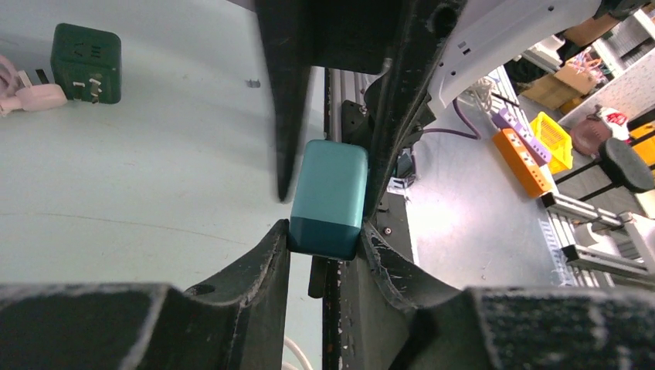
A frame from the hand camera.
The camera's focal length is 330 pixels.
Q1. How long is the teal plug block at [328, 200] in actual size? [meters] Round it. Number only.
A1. 0.04

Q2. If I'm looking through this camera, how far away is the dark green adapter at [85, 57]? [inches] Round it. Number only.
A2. 13

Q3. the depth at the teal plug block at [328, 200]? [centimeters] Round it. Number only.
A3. 12

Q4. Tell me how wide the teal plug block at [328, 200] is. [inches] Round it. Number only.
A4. 1

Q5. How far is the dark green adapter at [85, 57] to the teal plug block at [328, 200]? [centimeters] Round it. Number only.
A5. 35

